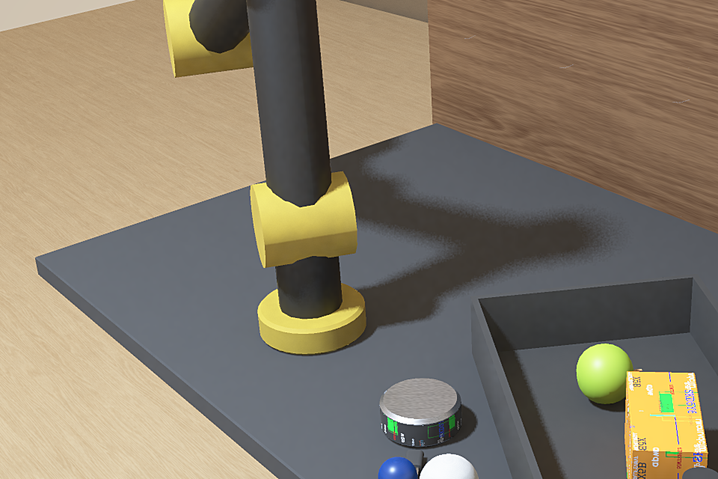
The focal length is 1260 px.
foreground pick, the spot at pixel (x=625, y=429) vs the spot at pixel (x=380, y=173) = spot at pixel (x=625, y=429)
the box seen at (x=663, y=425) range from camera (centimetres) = 115
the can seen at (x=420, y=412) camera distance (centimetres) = 128
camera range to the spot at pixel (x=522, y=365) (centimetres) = 141
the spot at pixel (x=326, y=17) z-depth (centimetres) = 524
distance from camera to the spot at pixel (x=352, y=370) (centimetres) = 143
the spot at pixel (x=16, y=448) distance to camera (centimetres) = 255
